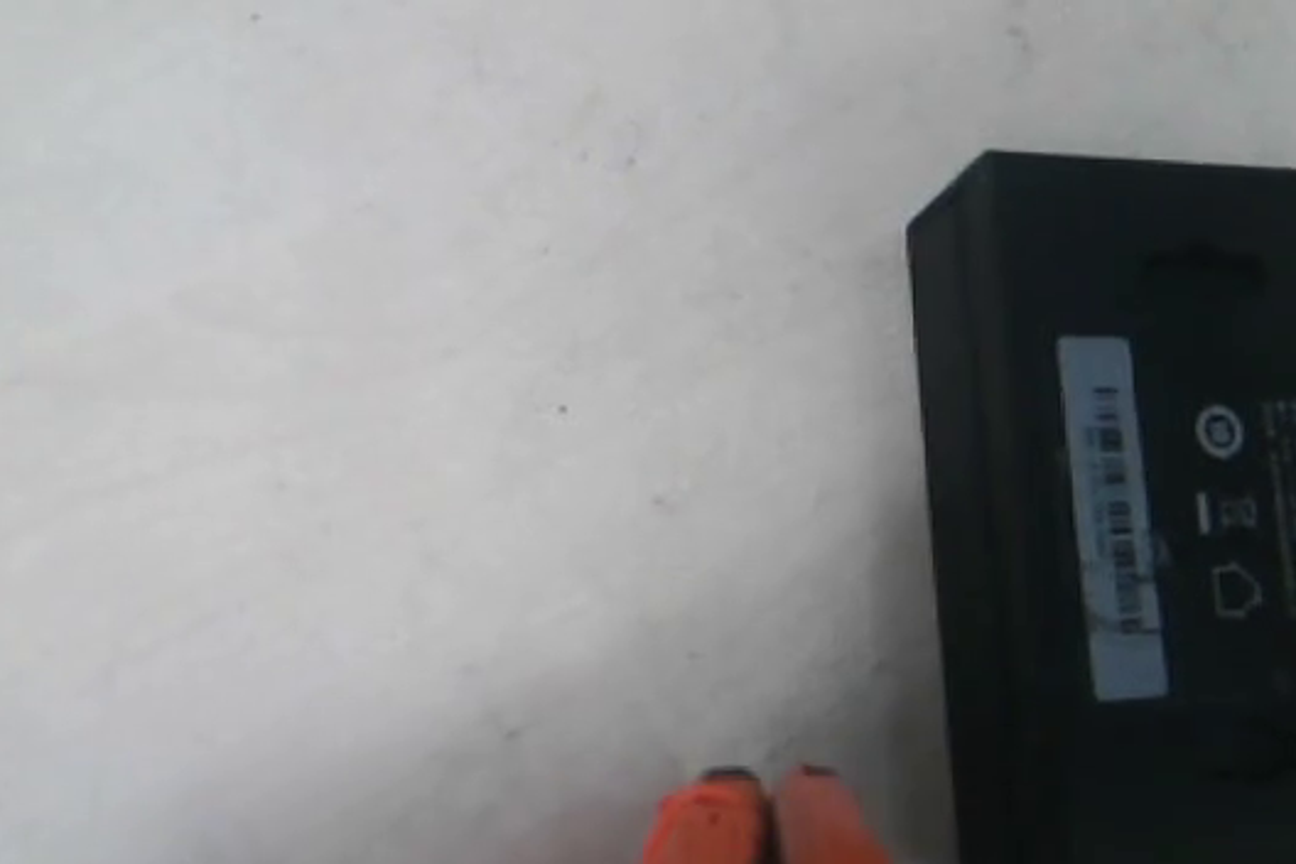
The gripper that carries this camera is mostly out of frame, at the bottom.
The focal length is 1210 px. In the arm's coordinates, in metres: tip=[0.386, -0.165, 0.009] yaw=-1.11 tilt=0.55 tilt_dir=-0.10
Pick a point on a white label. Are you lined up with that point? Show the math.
White label: at (1130, 668)
Going straight down, the gripper lands at: (715, 827)
Error right in the image ≈ 0.038 m
Error up in the image ≈ 0.019 m
Image right, in the arm's axes = (cos(yaw), sin(yaw)) = (cos(-1.11), sin(-1.11)) = (0.445, -0.896)
Image up, in the arm's axes = (-sin(yaw), cos(yaw)) = (0.896, 0.445)
Move = error right × image right + error up × image up = 0.038 × (0.445, -0.896) + 0.019 × (0.896, 0.445) = (0.034, -0.026) m
Goal = tip + move = (0.386, -0.165) + (0.034, -0.026) = (0.420, -0.191) m
Distance to move = √(0.034² + (-0.026)²) = 0.043 m
Lined up (within 0.02 m)? 0.043 ≥ 0.02, so no
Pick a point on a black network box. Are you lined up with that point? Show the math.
Black network box: at (1194, 698)
Going straight down, the gripper lands at: (715, 827)
Error right in the image ≈ 0.046 m
Error up in the image ≈ 0.015 m
Image right, in the arm's axes = (cos(yaw), sin(yaw)) = (cos(-1.11), sin(-1.11)) = (0.445, -0.896)
Image up, in the arm's axes = (-sin(yaw), cos(yaw)) = (0.896, 0.445)
Move = error right × image right + error up × image up = 0.046 × (0.445, -0.896) + 0.015 × (0.896, 0.445) = (0.034, -0.035) m
Goal = tip + move = (0.386, -0.165) + (0.034, -0.035) = (0.420, -0.200) m
Distance to move = √(0.034² + (-0.035)²) = 0.049 m
Lined up (within 0.02 m)? 0.049 ≥ 0.02, so no
